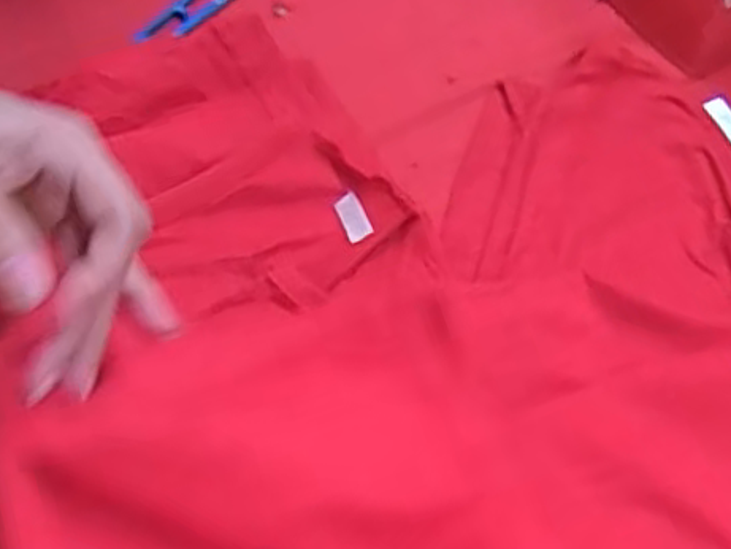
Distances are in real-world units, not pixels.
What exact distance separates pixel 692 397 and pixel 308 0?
1.073ft

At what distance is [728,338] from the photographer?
0.460 meters

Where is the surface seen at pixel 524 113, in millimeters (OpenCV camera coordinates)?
(89, -91, 559)

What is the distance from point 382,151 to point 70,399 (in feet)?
0.882

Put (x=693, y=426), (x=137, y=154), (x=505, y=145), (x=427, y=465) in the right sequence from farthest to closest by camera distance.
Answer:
(x=505, y=145)
(x=137, y=154)
(x=693, y=426)
(x=427, y=465)

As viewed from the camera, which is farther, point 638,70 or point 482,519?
point 638,70

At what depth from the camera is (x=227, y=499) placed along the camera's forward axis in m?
0.324

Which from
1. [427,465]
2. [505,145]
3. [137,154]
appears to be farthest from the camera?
[505,145]

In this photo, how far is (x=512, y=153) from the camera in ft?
1.780

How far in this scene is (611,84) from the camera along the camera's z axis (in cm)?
56.0

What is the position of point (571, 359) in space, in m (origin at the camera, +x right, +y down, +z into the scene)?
(0.095, 0.040, 0.460)

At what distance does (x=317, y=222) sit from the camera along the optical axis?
0.492 metres

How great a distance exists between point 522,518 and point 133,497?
0.496ft

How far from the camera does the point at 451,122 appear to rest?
1.830ft

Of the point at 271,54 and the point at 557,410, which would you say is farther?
the point at 271,54

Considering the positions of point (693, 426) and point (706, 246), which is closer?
point (693, 426)

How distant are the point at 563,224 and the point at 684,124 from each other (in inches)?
3.77

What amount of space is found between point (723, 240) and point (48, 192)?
356mm

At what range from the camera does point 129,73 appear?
0.504 metres

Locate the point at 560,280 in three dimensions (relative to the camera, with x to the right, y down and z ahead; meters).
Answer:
(0.093, 0.003, 0.475)

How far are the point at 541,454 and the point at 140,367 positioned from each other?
0.620ft

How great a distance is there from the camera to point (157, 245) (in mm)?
477

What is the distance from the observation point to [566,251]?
0.515 meters
